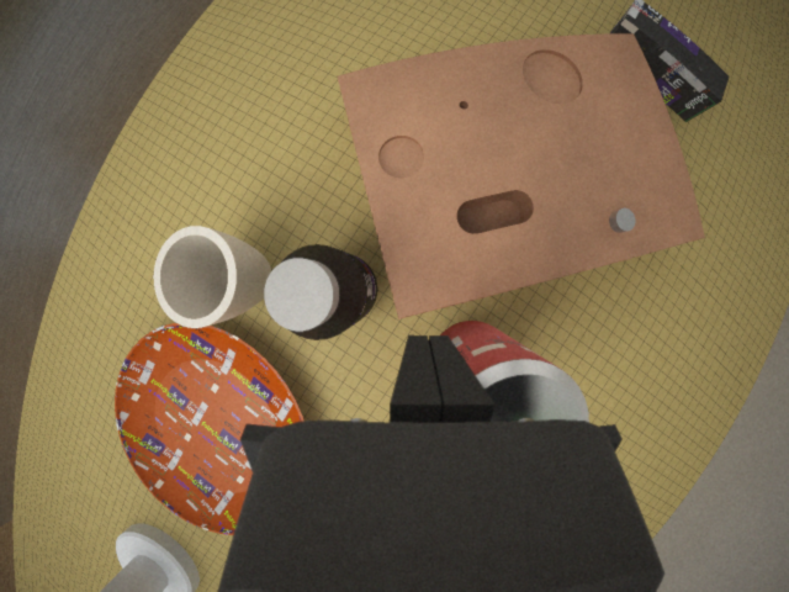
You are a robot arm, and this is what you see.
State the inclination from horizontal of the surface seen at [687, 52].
Roughly 0 degrees.
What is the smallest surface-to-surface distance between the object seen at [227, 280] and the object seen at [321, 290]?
Roughly 0.019 m.
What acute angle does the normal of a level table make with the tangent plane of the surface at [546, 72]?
Roughly 90 degrees.
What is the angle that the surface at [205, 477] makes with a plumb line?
Roughly 90 degrees.
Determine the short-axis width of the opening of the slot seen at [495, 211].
Roughly 0.019 m.
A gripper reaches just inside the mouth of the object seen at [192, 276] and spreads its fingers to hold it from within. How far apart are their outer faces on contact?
Roughly 0.045 m.
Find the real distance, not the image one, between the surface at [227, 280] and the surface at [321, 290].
Roughly 0.127 m.
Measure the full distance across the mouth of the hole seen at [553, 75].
Roughly 0.039 m.
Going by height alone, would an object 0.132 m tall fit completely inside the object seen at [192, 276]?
No.
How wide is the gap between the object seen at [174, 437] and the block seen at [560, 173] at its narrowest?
Roughly 0.085 m.
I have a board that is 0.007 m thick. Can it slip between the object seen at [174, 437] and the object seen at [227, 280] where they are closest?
Yes.
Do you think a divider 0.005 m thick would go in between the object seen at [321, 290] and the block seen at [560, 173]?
Yes.
